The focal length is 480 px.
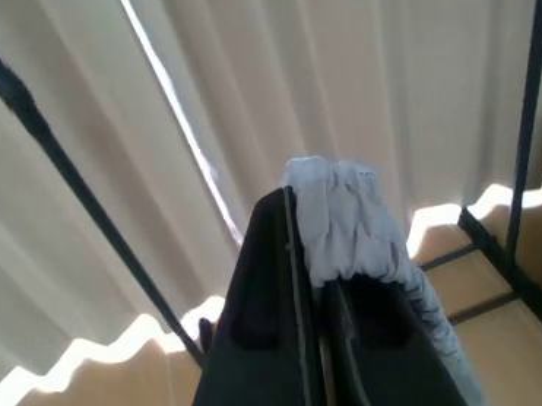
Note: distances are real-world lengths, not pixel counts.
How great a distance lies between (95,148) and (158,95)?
0.160 m

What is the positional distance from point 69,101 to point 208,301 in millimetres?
640

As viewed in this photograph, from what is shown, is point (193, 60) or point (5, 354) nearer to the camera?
point (193, 60)

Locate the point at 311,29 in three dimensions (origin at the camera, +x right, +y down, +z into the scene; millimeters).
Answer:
(69, -297, 830)

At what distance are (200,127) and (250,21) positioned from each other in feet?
0.667

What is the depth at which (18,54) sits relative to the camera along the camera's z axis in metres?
0.724

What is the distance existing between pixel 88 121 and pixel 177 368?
2.219 ft

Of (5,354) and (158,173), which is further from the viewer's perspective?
(5,354)

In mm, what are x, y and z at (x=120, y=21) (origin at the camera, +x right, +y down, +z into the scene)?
(-227, -274, 725)

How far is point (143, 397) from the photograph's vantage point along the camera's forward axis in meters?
1.167

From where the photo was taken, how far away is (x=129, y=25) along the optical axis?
729 mm

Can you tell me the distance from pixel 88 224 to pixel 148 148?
0.216 meters

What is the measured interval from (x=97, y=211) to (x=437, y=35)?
26.97 inches

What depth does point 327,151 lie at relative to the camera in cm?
99.9

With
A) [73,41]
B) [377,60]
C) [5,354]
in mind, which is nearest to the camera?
[73,41]

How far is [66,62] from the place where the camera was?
0.766 meters

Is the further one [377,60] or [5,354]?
[5,354]

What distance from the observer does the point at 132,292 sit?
114.2 cm

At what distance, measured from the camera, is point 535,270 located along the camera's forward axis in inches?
43.57

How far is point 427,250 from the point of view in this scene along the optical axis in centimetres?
123.1

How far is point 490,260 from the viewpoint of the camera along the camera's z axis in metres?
1.164

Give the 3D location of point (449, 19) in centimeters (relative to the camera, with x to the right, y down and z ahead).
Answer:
(32.7, -33.8, 89.4)

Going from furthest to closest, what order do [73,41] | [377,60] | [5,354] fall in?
[5,354], [377,60], [73,41]
